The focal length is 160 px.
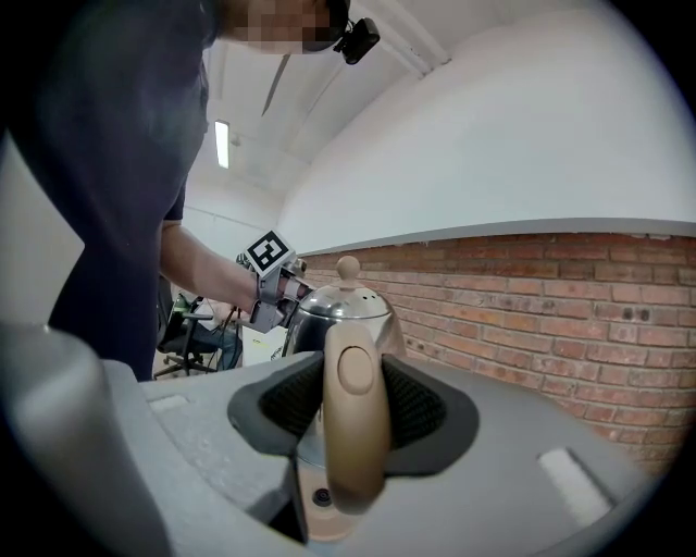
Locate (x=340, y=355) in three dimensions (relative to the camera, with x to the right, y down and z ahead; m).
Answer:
(-0.007, 0.047, 0.090)

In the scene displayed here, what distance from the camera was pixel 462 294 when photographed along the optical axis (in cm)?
52.6

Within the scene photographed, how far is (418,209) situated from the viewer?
0.607m

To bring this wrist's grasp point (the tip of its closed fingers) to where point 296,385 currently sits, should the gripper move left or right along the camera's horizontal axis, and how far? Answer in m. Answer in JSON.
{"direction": "left", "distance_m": 0.021}

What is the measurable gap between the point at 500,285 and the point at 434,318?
0.267 meters

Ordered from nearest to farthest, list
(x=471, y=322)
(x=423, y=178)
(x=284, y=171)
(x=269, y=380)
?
(x=269, y=380)
(x=471, y=322)
(x=423, y=178)
(x=284, y=171)

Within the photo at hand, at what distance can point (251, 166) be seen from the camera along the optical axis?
2522mm

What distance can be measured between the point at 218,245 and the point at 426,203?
11.712ft

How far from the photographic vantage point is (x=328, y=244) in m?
1.167

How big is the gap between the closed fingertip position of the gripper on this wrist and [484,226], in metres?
0.550

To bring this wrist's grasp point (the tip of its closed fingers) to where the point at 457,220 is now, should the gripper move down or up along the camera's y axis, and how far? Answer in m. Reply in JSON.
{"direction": "up", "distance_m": 0.232}

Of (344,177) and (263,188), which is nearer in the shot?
(344,177)

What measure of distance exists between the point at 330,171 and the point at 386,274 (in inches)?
52.80

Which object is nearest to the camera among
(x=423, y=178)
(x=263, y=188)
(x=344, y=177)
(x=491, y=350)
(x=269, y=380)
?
(x=269, y=380)

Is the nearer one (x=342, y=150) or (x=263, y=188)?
(x=342, y=150)

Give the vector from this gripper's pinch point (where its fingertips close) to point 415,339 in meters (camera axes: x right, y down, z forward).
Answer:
(0.271, 0.217, 0.524)

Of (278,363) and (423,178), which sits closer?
(278,363)

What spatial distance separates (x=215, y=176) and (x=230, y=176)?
0.293 metres

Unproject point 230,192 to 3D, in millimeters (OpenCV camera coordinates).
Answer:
(-2441, -1657, 2639)

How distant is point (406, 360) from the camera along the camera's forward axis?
8.6cm

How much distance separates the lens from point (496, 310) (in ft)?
1.383

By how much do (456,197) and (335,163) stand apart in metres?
1.401

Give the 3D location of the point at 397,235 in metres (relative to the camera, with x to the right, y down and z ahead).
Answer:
(0.193, -0.168, 0.678)

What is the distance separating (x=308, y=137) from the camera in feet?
5.967

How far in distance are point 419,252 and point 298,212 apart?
1.865 m

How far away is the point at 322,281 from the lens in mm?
1394

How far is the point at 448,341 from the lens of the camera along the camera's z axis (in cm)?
52.5
